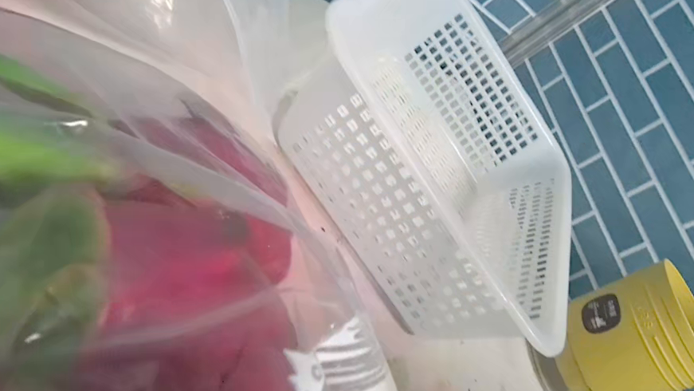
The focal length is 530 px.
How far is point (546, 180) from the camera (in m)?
0.59
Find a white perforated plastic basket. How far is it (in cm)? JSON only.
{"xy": [440, 91], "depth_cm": 62.6}
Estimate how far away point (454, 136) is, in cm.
63.7
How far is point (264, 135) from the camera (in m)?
0.39
